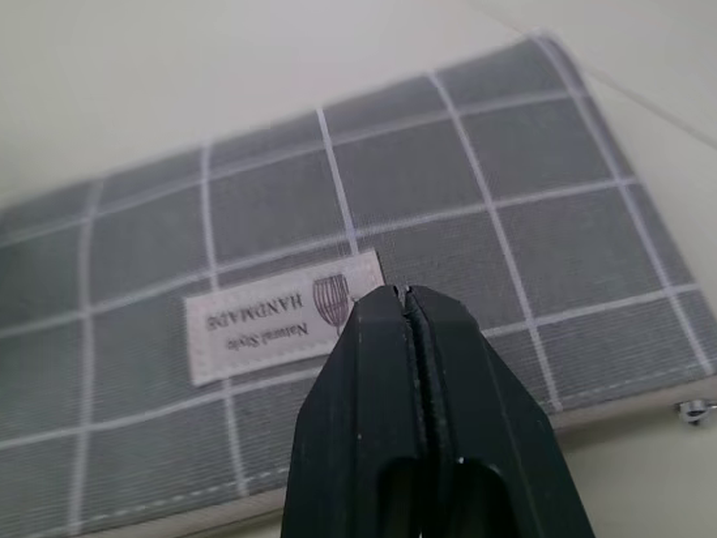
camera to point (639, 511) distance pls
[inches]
~4.5 in.

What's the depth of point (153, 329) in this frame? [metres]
~0.136 m.

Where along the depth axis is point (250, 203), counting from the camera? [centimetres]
~15.0 cm.

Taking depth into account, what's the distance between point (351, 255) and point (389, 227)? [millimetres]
~13 mm.

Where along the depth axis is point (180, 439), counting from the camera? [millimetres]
~120 mm.

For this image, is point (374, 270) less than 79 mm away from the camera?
No.

